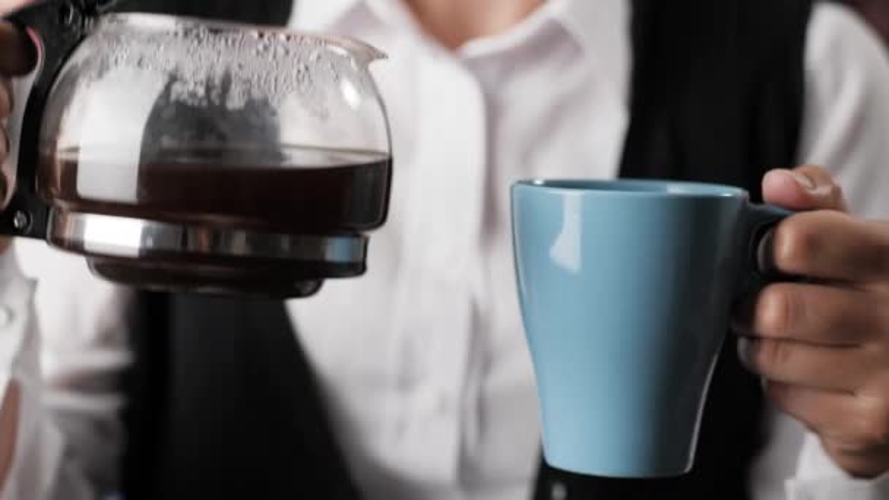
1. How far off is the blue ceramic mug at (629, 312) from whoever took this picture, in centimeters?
Maybe 65.6 cm.
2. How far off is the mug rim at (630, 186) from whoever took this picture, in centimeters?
Maybe 71.6 cm.
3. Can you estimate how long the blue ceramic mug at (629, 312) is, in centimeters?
Around 10.7 cm, longest side.
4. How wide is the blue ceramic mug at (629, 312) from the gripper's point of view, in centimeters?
About 7.5 cm, judging by the image.
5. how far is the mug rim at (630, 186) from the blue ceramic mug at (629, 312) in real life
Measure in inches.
Roughly 3.0 in.
